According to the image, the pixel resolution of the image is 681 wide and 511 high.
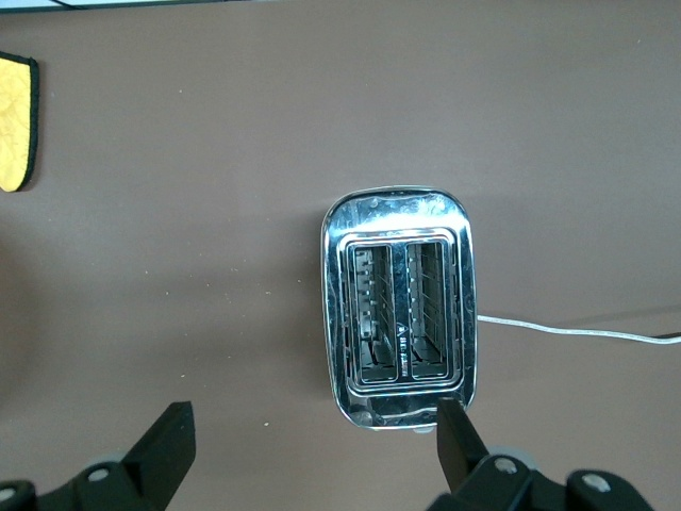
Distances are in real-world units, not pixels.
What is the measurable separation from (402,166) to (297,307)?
25.0cm

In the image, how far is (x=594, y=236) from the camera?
1.950 feet

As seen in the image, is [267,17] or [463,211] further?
[267,17]

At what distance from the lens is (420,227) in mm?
405

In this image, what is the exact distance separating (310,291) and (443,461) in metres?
0.459

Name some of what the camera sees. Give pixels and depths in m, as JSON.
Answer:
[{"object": "toaster", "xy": [399, 309], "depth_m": 0.413}]

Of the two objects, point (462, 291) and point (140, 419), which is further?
point (140, 419)

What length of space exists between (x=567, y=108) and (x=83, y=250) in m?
0.717

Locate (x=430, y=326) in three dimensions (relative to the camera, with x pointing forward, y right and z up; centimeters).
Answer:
(48.5, 10.3, -8.1)

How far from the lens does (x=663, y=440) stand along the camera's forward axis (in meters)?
0.618

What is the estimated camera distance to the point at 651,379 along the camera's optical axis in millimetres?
611

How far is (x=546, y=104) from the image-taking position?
0.579 metres

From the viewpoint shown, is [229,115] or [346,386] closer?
[346,386]

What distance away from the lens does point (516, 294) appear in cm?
59.9

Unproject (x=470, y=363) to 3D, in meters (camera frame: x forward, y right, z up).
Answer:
(0.424, 0.132, -0.110)

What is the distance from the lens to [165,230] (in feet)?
1.906

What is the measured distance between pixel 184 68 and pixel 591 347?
70.9 centimetres

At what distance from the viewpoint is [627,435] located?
2.025ft
